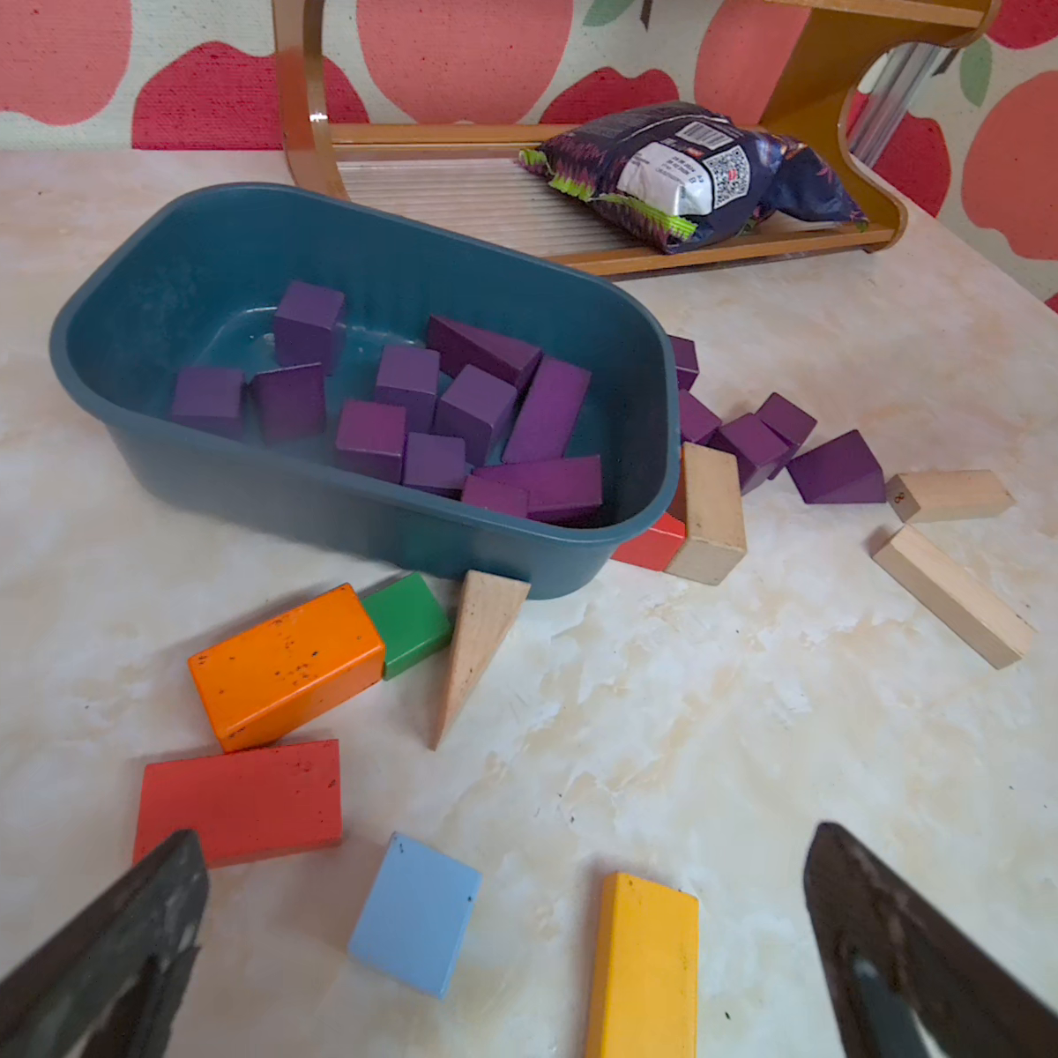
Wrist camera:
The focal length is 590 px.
- Is the width of the light-blue block at (415, 912) shorter than 60 millimeters? Reply YES or NO.
- YES
- If the robot picked up the red block at (238, 795), which way would it have to carry it in the image to reach the yellow block at (640, 960), down or up?
- Down
- What displacement of the yellow block at (640, 960), in camera-frame left/right, up/down and forward/back, would make it coincide with the light-blue block at (415, 912)? Use mm.
- Left: 68 millimeters / up: 24 millimeters / back: 17 millimeters
- Keeping the red block at (238, 795) where it is, which way must the yellow block at (640, 960) be moved to reach it, right or left?
- Left
